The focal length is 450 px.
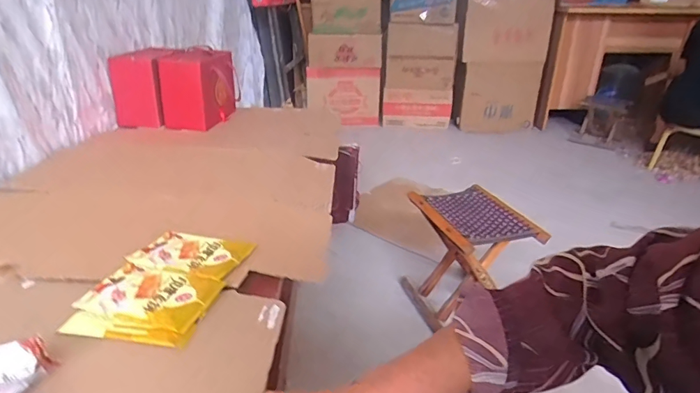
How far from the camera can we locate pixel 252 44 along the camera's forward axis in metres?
2.519

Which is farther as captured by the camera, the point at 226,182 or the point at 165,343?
the point at 226,182

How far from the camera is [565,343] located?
343 millimetres

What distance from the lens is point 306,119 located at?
1567mm

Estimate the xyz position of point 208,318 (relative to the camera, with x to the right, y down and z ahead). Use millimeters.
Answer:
(-169, 146, 535)

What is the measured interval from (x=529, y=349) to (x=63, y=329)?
49.2 centimetres

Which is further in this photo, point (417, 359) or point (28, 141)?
point (28, 141)

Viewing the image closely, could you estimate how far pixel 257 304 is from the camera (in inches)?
22.80

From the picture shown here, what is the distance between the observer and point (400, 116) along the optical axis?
2.821 meters

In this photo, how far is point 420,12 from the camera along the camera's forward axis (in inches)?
101.32

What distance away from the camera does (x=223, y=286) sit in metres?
0.599

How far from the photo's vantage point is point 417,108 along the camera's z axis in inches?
108.92

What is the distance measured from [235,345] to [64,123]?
84.7 cm

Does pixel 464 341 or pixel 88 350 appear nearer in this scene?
pixel 464 341

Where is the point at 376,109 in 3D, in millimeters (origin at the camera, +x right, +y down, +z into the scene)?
(170, -549, 2830)

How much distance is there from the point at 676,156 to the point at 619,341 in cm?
233.7

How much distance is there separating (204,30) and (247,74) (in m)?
0.560

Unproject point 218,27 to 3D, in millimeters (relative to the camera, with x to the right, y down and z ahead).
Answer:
(-618, -795, 2105)

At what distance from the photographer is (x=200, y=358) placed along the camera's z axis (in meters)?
0.490

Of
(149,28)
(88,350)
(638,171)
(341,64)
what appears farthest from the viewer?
(341,64)

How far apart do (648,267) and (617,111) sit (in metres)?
2.542

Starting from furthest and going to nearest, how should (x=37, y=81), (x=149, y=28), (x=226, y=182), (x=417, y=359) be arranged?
(x=149, y=28) > (x=37, y=81) > (x=226, y=182) > (x=417, y=359)

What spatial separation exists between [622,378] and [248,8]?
252.0 cm
